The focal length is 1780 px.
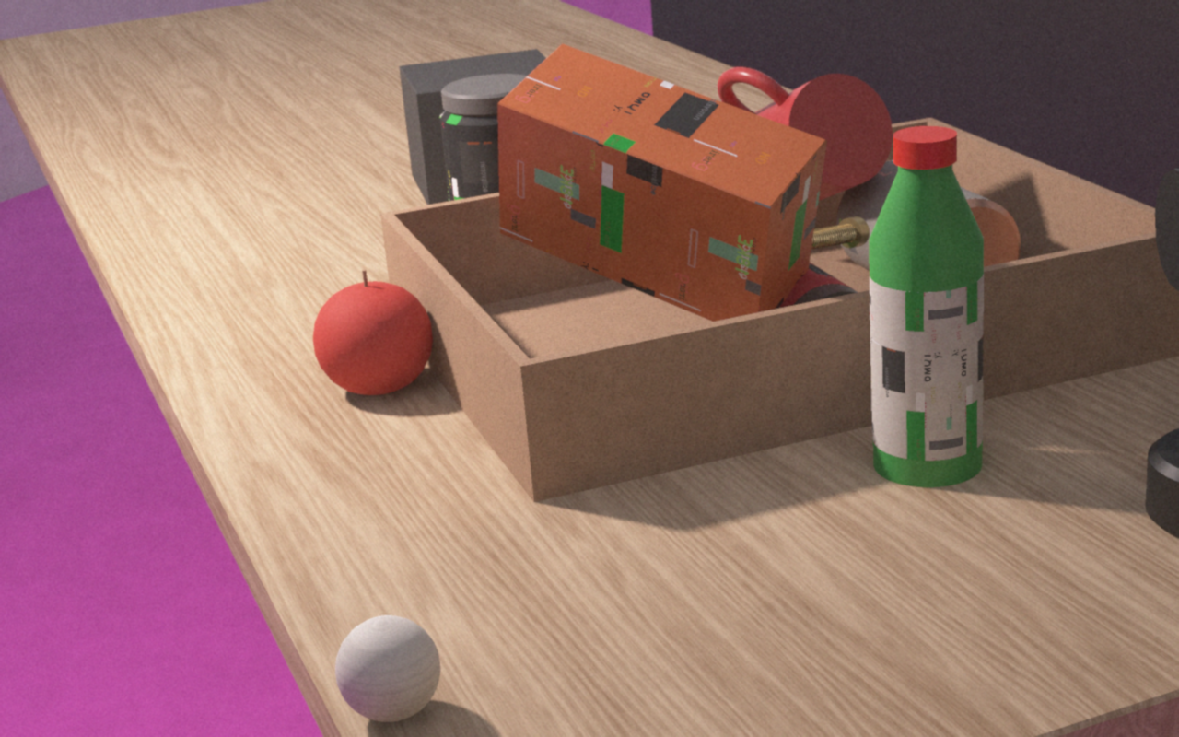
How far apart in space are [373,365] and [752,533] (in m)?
0.274

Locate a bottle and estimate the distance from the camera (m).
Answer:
(927, 319), 0.855 m

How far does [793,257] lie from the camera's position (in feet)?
3.238

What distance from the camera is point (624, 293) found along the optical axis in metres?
1.181

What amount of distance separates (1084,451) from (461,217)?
0.439 metres

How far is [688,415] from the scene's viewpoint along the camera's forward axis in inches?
36.28

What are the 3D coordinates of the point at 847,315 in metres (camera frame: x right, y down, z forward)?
(0.136, -0.028, 0.934)

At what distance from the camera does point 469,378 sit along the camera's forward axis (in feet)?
3.258

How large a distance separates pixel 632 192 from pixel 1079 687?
0.376 m

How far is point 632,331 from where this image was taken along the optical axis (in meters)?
1.115

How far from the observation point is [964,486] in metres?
0.886

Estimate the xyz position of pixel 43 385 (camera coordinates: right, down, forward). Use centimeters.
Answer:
(-87.4, 2.7, 285.1)

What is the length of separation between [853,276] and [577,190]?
0.267m

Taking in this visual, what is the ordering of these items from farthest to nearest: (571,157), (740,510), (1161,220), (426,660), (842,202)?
(842,202)
(571,157)
(740,510)
(1161,220)
(426,660)

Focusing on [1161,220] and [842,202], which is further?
[842,202]

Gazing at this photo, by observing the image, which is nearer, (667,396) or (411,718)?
(411,718)

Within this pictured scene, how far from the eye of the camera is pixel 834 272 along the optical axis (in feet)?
3.895

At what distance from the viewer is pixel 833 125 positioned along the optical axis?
110.9 cm

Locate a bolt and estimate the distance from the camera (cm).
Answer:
(843, 234), 108.9 cm
